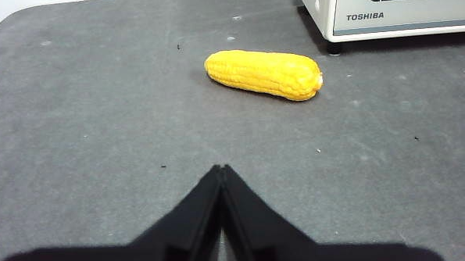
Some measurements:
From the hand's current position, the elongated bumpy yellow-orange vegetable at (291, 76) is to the right.
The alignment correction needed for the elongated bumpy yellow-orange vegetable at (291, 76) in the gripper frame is 0.068 m right and 0.023 m down.
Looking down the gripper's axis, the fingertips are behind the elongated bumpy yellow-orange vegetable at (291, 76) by 0.226 m.
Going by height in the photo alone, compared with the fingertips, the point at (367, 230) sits lower.
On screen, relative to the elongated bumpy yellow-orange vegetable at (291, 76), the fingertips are lower.
